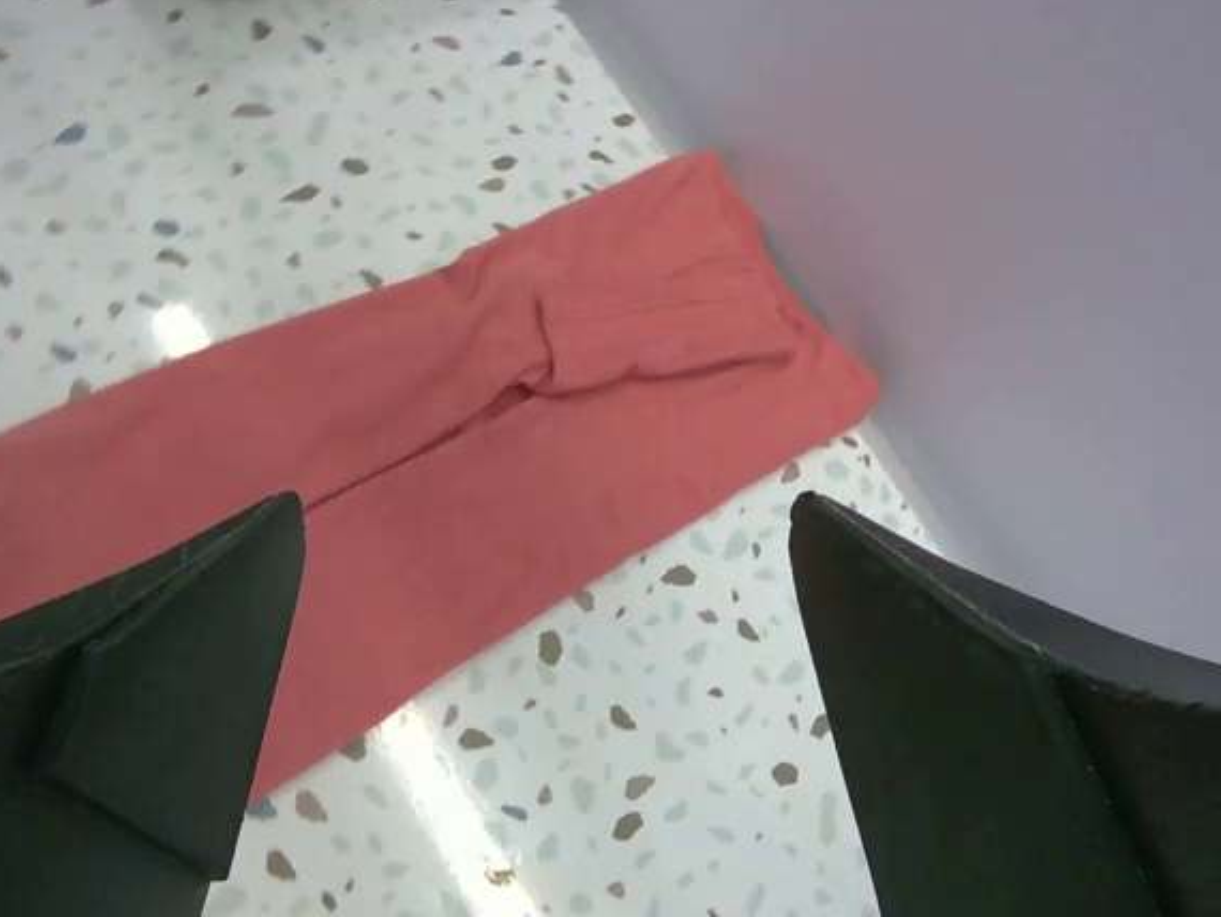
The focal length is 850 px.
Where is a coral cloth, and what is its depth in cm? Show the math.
Location: (495, 425)
Opposite edges: (292, 320), (433, 679)
Span in the image = √((433 - 292)² + (679 - 320)²) = 386 px
Physical span ≈ 24.0 cm
Distance from the camera = focal length · physical span / span in the image = 850 · 24.0 / 386 = 52.8 cm
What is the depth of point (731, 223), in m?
0.666
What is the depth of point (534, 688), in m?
0.508
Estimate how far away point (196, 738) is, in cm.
10.5
